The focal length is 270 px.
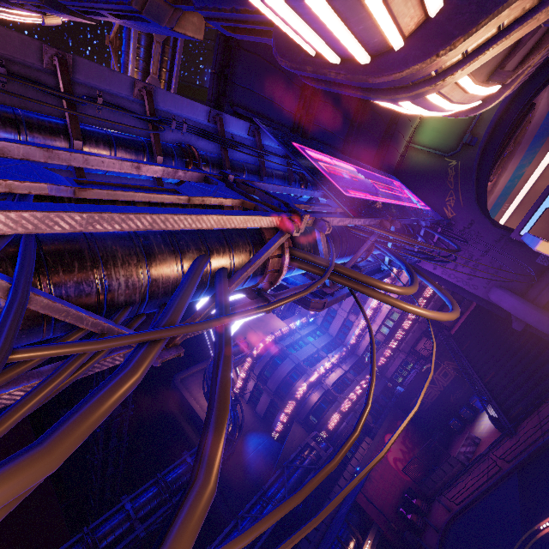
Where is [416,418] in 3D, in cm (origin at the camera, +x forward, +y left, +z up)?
(3253, -1682, -1703)

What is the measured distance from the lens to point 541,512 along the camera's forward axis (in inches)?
508

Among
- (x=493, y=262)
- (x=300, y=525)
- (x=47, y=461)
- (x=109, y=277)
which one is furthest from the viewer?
(x=300, y=525)

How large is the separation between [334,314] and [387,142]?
29849 mm

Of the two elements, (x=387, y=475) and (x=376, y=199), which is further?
(x=387, y=475)

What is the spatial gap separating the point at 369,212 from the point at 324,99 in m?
6.26

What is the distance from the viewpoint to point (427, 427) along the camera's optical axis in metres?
31.9

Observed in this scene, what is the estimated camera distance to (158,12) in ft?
8.30

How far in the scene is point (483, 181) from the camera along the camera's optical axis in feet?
68.3

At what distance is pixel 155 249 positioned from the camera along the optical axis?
11.8 feet

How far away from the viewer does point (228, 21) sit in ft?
6.19

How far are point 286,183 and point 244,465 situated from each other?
1306 inches

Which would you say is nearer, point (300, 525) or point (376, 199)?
point (376, 199)

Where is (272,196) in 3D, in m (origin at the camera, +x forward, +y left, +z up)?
(6.18, 0.05, 1.75)

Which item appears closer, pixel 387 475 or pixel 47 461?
pixel 47 461

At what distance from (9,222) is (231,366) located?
7.04 feet

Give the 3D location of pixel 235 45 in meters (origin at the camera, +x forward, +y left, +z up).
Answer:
(7.11, 1.01, 5.92)

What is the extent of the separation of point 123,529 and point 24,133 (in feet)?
83.2

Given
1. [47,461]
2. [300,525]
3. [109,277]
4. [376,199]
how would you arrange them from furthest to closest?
[300,525], [376,199], [109,277], [47,461]

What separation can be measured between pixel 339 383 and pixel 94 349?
3656cm

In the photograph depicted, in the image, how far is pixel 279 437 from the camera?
3503 centimetres

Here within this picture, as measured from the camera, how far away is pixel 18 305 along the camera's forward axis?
6.40 feet

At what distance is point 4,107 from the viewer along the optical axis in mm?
4309
